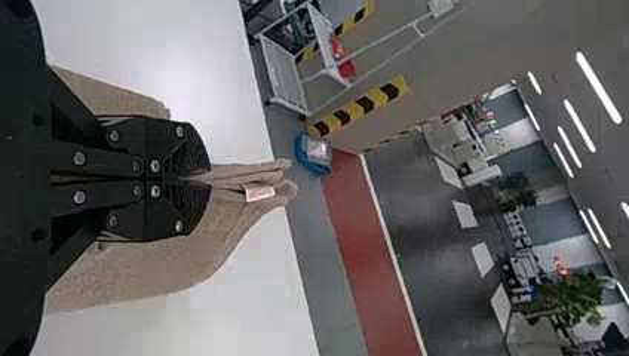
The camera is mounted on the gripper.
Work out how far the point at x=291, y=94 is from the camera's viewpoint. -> I'd say 229.6 cm.
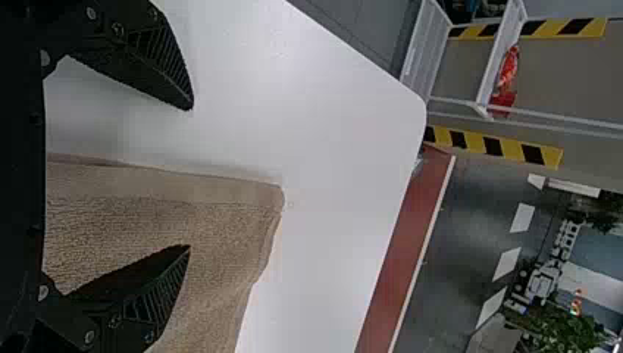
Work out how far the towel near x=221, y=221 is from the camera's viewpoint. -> I'd say 21.5 cm.
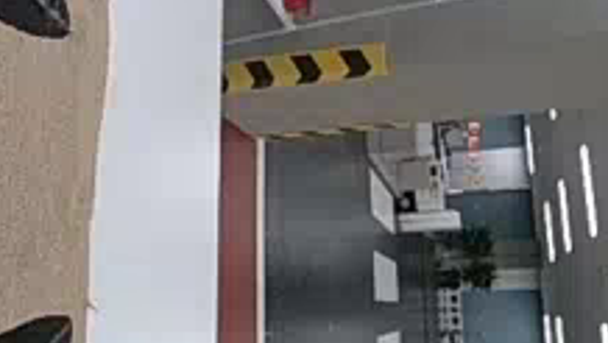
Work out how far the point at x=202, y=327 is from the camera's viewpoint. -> I'd say 56.8 cm.
